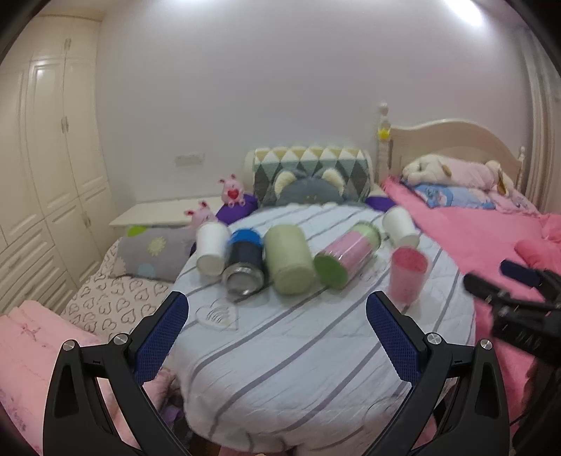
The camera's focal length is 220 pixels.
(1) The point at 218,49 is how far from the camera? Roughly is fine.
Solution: approximately 96 centimetres
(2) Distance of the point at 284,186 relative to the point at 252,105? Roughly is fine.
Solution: approximately 58 centimetres
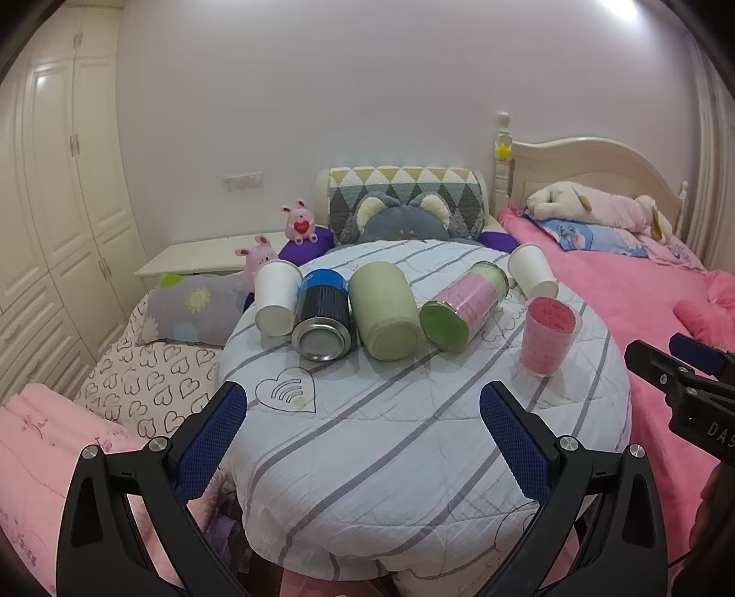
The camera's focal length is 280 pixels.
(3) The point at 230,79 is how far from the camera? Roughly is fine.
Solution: approximately 95 centimetres
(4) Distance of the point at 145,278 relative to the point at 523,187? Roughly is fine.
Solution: approximately 200 centimetres
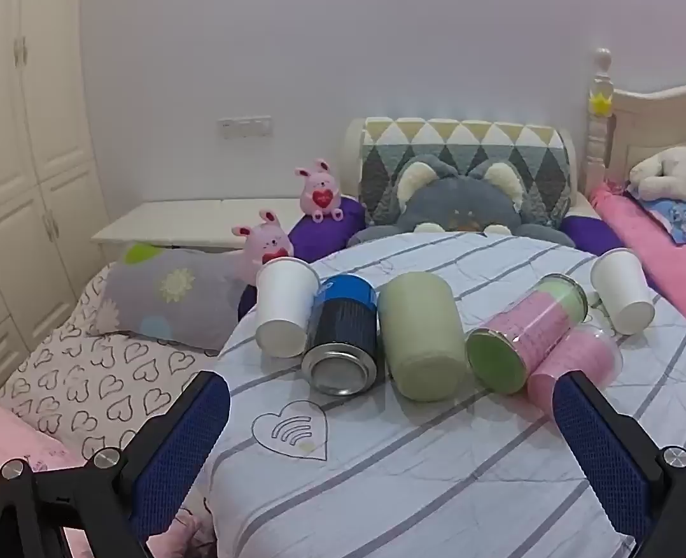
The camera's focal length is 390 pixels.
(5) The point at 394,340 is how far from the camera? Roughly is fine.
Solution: approximately 32 centimetres
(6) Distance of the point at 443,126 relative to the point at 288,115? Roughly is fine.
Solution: approximately 57 centimetres
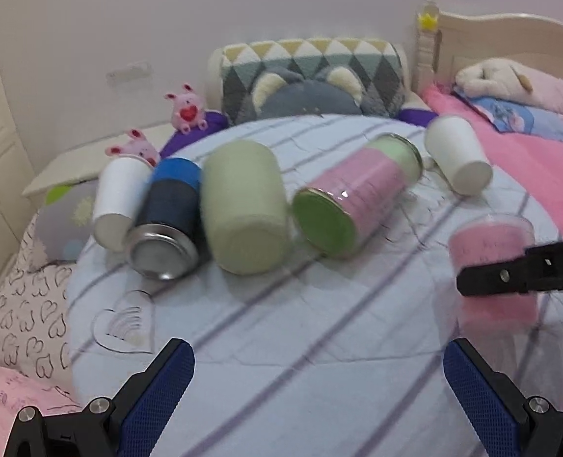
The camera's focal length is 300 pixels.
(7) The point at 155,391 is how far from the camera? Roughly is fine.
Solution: approximately 8 centimetres
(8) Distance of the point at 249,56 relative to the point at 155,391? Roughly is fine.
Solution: approximately 113 centimetres
